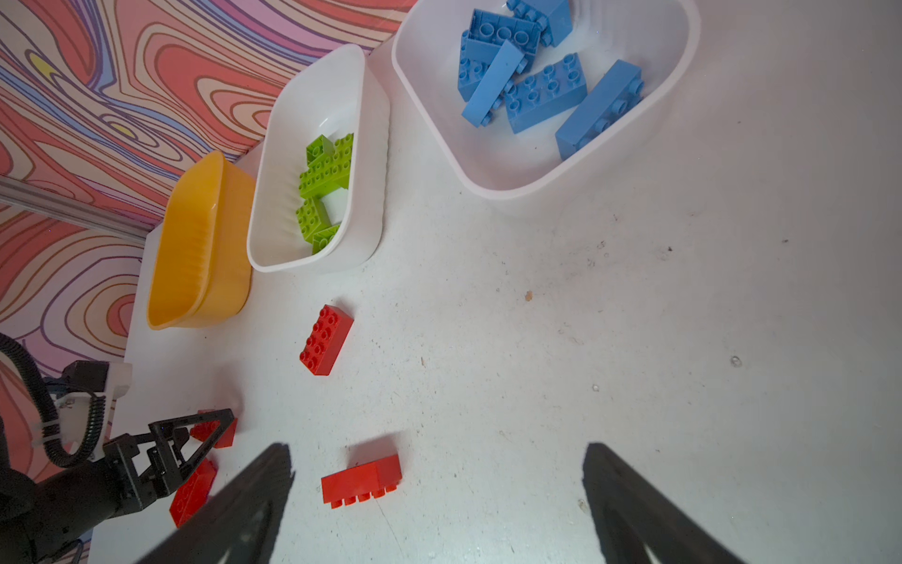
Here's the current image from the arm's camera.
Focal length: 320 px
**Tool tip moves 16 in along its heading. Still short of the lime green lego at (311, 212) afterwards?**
No.

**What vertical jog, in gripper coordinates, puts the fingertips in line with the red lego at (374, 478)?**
Down: 6.2 in.

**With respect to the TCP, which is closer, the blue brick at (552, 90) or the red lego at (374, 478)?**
red lego

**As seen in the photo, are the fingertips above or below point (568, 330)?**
Below.

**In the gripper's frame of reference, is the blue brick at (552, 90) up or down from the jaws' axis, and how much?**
Up: 4.0 in.

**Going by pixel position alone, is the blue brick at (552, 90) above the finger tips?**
Yes.

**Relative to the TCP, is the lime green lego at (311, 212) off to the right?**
No.

